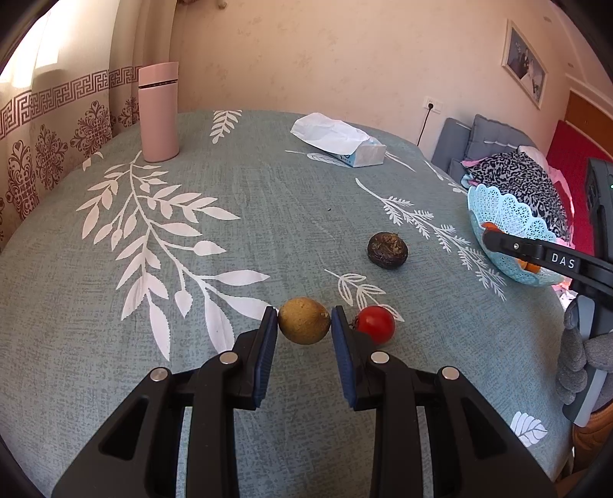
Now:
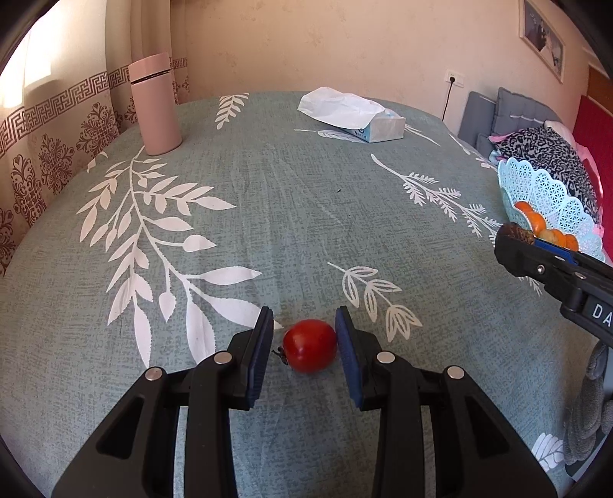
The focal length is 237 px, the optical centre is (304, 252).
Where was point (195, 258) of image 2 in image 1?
[208, 260]
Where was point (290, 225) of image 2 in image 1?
[290, 237]
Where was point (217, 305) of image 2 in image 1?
[233, 303]
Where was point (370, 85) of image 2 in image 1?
[351, 108]
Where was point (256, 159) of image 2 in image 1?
[253, 176]
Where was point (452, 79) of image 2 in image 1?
[431, 105]
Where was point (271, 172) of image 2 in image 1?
[269, 189]
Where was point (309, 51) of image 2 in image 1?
[297, 72]
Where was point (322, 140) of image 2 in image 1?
[311, 162]
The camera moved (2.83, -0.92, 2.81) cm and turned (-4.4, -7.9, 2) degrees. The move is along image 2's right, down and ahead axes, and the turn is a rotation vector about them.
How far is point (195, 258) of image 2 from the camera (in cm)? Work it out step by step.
Same point in image 1: (208, 260)
Lens distortion: too large to triangulate
Estimated depth ~ 16.5 cm
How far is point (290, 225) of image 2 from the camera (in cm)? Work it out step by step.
Same point in image 1: (290, 237)
Lens distortion: small
With the camera's turn undone = (290, 237) rotated by (4.4, 7.9, -2) degrees = (322, 218)
Shift in x = 322 - 290 = 32 px
Pixels from centre = 322 - 304 = 18 px
Depth = (focal length * move right - pixels from centre * move ahead) / shift = (237 * 2.83 - 18 * 2.81) / 32 = (670.71 - 50.58) / 32 = 620.13 / 32 = 19.4 cm
